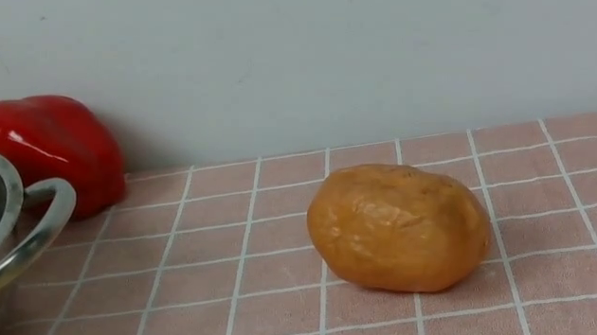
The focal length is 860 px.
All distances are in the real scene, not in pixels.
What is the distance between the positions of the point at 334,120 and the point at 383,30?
0.064 meters

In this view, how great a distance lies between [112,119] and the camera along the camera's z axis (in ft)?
1.745

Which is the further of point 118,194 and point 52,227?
point 118,194

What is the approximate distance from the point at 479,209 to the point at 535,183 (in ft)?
0.312

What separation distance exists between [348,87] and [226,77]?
2.82 inches

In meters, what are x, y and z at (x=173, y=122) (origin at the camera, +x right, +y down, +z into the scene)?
(-0.075, -0.027, 0.530)

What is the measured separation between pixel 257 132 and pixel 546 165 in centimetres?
17.5

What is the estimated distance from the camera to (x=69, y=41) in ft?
1.661

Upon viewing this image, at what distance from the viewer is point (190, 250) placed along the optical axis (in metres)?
0.443

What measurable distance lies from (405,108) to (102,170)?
0.586ft

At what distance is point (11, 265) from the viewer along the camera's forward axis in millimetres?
325

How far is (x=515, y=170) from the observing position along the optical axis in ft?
1.515

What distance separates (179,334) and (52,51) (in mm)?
211

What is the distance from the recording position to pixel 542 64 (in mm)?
495

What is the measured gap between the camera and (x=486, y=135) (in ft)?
1.655

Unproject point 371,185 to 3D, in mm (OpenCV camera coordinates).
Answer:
(31, 7, 365)

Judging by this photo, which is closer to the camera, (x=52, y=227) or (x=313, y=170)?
(x=52, y=227)

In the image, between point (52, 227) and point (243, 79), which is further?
point (243, 79)

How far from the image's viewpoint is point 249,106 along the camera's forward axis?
52.1cm

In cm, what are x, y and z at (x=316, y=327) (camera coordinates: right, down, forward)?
(0.7, 7.0, 36.8)

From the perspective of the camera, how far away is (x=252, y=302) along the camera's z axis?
1.289ft
